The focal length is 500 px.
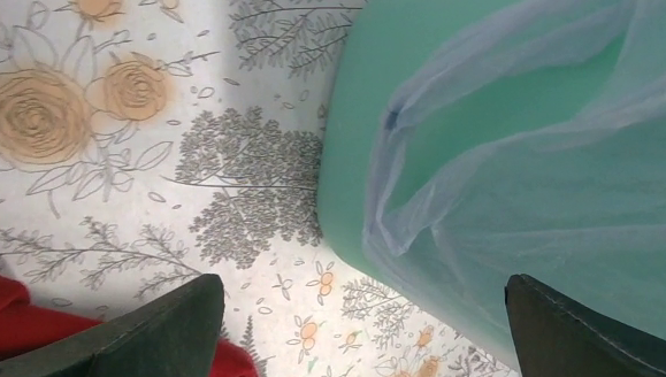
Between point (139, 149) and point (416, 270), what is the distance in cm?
13.9

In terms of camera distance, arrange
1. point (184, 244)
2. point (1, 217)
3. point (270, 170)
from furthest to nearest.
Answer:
point (270, 170)
point (184, 244)
point (1, 217)

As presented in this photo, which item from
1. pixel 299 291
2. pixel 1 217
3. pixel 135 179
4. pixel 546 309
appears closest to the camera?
pixel 546 309

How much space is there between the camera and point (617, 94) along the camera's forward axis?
0.157 metres

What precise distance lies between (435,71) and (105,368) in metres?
0.154

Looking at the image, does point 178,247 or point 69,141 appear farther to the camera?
point 178,247

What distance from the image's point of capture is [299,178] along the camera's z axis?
300mm

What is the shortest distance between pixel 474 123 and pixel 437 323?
0.877ft

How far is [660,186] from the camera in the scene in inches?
5.94

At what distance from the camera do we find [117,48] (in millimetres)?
225

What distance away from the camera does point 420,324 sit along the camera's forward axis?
0.405 metres

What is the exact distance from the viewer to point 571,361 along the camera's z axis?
96mm

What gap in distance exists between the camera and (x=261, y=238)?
0.290m

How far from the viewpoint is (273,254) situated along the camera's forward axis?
298 mm

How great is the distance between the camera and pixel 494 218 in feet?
0.606

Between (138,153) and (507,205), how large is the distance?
0.549 feet

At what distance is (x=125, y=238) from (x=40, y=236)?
3.5 cm

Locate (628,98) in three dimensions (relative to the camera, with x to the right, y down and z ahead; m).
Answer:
(0.096, -0.029, 0.153)

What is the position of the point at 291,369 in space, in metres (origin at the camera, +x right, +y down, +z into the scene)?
(-0.027, 0.120, 0.324)

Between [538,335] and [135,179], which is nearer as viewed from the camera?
[538,335]

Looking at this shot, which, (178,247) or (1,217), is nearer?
(1,217)

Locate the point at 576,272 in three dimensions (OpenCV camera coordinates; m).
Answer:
(0.086, 0.030, 0.166)

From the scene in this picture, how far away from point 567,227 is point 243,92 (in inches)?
6.84
